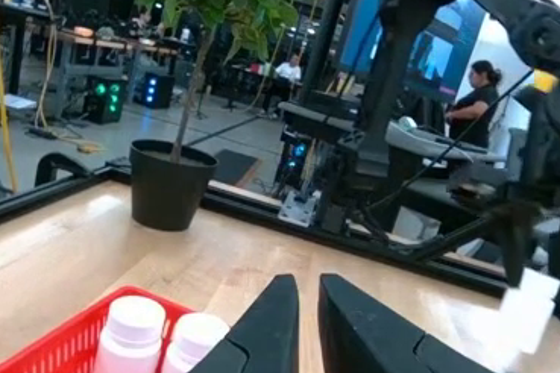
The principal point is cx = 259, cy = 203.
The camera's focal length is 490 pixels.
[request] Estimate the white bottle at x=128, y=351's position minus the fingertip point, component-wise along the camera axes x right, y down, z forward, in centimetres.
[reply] (-8.9, 7.0, 18.7)
